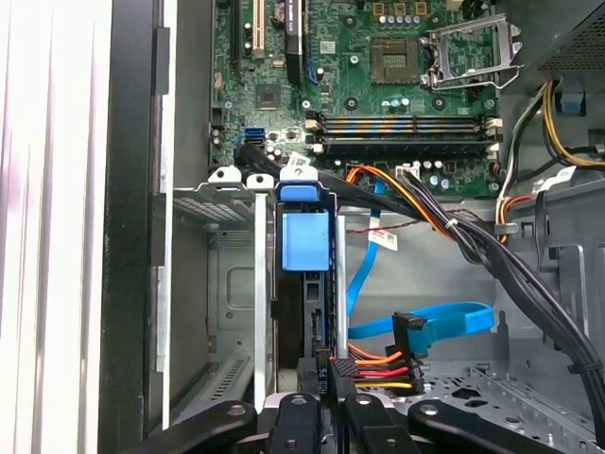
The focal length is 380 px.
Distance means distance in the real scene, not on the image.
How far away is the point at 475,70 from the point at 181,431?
32.8 centimetres

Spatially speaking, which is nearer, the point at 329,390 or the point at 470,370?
the point at 329,390

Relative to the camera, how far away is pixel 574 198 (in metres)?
0.227

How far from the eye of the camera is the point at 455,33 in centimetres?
32.2

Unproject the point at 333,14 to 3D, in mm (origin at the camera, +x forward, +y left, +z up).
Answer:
(327, -28, 192)

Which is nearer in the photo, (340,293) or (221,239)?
(340,293)

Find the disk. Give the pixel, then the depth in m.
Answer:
(304, 241), 0.171 m

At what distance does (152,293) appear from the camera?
0.158 m

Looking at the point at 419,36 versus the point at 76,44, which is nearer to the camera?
the point at 419,36

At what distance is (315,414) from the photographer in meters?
0.105

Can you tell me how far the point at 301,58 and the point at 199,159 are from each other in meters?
0.102

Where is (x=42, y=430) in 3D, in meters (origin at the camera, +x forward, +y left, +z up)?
(0.318, 0.223, -0.170)

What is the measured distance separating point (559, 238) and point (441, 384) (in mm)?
137

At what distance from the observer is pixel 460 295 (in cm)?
32.4

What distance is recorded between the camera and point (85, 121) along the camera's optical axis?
1.122 ft

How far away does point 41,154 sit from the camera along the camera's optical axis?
1.115 ft

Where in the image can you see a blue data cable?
(444, 323)

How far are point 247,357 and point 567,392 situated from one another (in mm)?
226

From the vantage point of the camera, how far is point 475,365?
0.317m
